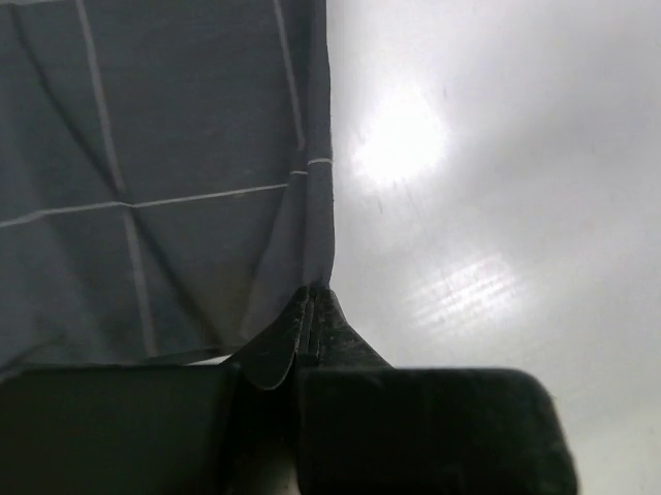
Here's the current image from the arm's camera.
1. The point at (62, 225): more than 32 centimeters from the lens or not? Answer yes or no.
no
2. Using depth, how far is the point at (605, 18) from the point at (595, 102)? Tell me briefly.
approx 4.2 centimeters
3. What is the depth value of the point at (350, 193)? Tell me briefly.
Roughly 19.7 centimeters.
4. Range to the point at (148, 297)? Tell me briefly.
It's about 19.8 centimeters away.
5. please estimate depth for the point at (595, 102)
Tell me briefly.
It's 20.2 centimeters away.
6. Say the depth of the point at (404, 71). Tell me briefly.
Roughly 19.5 centimeters.
